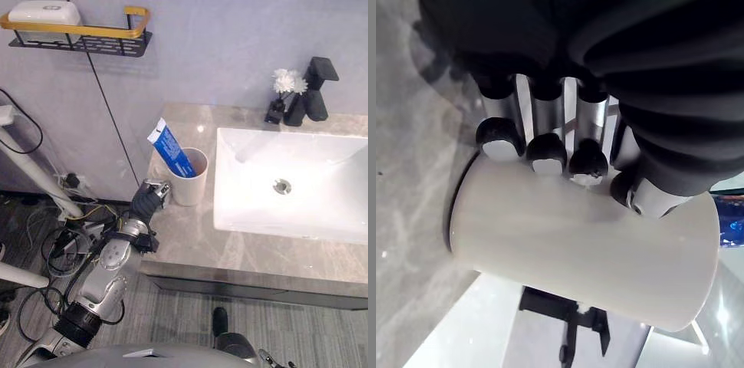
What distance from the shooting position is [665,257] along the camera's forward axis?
9.5 centimetres

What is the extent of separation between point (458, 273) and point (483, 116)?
9.3cm

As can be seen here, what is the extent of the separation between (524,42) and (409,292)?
10.5 centimetres

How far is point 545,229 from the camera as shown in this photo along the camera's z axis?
104 millimetres

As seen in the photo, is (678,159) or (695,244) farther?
(695,244)

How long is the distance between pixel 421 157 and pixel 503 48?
4.6cm

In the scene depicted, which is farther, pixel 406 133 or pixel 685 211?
pixel 685 211

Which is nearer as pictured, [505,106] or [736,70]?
[736,70]

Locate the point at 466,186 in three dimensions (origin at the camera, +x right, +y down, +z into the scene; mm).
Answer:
(-42, 1, 108)

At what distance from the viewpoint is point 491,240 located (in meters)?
0.109

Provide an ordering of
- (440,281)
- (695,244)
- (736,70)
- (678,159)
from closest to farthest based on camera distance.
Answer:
(736,70) → (678,159) → (695,244) → (440,281)

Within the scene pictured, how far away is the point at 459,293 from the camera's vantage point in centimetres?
15.1

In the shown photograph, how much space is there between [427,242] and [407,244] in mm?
12

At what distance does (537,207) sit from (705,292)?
83 mm

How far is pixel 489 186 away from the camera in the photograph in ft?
0.353

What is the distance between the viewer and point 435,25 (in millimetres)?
69

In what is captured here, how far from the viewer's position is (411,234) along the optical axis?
9.2 cm

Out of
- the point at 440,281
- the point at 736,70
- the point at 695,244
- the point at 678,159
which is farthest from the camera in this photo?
the point at 440,281

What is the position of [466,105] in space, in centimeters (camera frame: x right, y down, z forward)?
(-3.7, -3.2, 9.8)

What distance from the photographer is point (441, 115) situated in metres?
0.085

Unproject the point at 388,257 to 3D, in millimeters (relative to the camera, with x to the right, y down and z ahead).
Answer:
(-58, 25, 83)

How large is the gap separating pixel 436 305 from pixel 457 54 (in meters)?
0.121

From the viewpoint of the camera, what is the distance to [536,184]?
0.108m
